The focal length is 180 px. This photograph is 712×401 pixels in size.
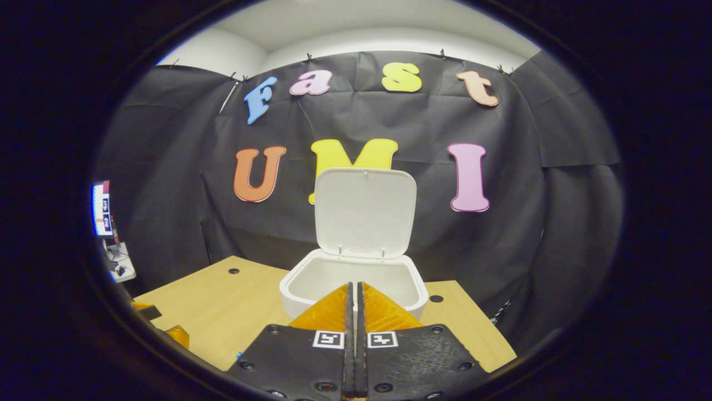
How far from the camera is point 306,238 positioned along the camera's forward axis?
0.723 metres

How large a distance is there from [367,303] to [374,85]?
946 mm

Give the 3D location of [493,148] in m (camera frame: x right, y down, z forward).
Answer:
(0.569, -0.272, 0.546)

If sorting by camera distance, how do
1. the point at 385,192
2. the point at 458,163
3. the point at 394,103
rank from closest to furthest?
the point at 385,192, the point at 458,163, the point at 394,103

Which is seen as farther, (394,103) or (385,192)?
(394,103)

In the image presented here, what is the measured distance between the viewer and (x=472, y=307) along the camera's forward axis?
45.1 centimetres

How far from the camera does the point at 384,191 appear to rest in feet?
1.102

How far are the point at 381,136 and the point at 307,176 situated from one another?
0.363 meters

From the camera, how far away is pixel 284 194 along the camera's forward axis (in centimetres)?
73.3

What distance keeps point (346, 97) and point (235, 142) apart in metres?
0.669

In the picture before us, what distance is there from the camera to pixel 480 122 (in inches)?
21.82

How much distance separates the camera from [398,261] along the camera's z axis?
0.341 m

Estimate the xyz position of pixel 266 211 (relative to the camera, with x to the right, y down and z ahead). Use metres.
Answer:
(-0.418, 0.030, 0.742)

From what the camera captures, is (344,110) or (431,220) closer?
(431,220)

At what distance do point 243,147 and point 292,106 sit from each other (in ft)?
1.174

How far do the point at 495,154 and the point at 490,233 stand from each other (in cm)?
38.1

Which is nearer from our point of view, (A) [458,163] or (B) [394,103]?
(A) [458,163]

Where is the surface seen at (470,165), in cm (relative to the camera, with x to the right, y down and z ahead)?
(44.8, -18.1, 58.2)

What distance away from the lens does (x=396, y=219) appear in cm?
34.7

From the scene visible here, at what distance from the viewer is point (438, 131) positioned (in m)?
0.626

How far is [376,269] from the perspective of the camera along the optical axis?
0.344 meters

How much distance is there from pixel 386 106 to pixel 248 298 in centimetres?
104.9

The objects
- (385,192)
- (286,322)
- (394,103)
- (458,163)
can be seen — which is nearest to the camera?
(385,192)
